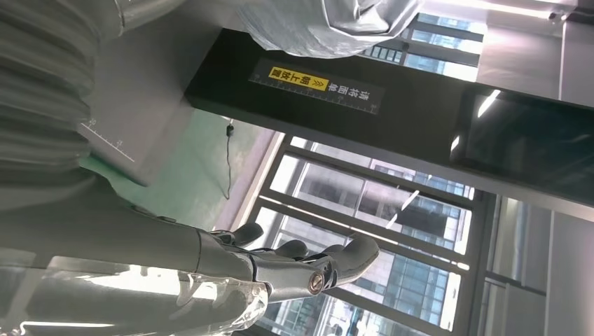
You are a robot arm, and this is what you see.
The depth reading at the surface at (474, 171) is 13.1in.
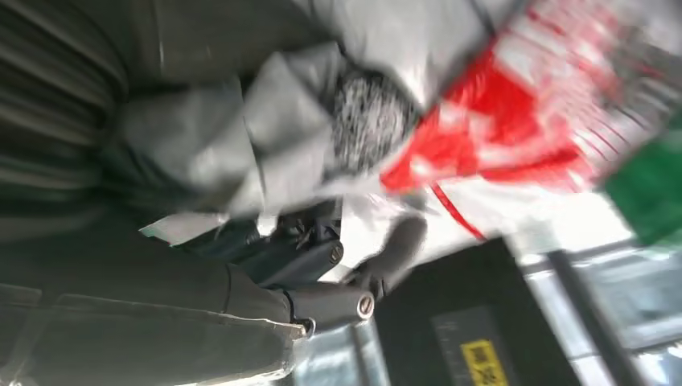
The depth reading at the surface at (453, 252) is 11.3in.
